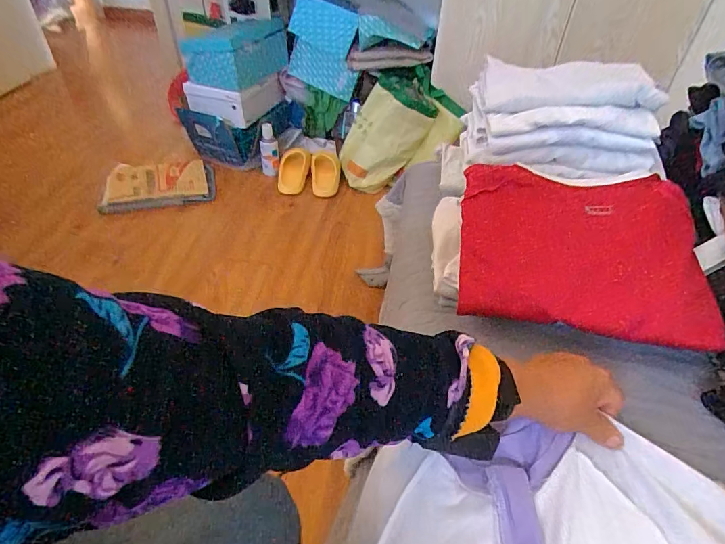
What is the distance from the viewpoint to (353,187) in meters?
1.564

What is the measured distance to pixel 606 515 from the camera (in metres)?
0.348

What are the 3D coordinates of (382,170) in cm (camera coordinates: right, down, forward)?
(7.0, -34.9, 147.5)

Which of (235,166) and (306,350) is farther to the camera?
(235,166)

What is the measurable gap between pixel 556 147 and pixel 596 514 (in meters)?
0.433

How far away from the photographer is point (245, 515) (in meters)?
0.344

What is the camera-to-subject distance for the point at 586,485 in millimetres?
363

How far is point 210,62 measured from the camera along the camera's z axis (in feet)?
5.106

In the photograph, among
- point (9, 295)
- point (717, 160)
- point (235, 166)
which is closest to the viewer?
point (9, 295)

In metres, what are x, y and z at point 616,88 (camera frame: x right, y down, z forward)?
(0.338, -0.244, 0.566)

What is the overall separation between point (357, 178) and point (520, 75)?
0.987 metres

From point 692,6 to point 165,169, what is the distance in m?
1.761

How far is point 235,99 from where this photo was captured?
156.5 cm

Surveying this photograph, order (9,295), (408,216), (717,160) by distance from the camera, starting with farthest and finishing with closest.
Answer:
(408,216) → (717,160) → (9,295)

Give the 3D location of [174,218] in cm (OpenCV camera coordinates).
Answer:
(-63.8, -18.0, 146.2)

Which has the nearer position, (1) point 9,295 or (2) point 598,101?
(1) point 9,295

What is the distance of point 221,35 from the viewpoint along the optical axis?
4.839 feet

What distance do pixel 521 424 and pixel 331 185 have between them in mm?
1267

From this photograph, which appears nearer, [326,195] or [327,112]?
[326,195]

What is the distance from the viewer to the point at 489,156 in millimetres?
607

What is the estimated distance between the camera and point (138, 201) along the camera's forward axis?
1463 mm

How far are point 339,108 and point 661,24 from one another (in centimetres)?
109.0

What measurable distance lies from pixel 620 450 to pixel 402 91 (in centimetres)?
136.3
